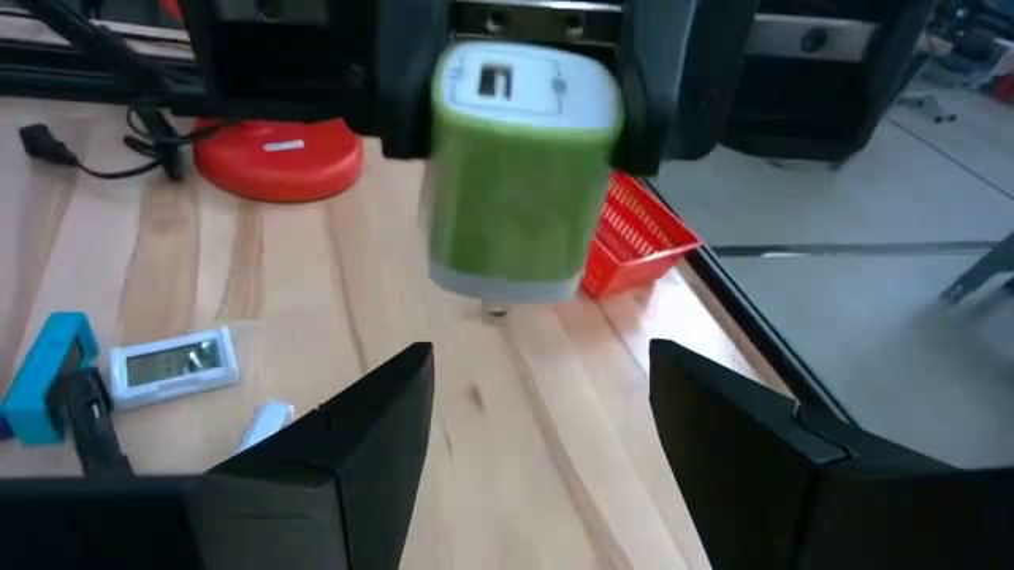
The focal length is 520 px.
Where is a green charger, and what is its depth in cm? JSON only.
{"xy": [526, 97], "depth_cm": 7.1}
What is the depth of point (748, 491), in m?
0.071
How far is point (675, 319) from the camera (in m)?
0.470
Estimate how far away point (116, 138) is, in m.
0.444
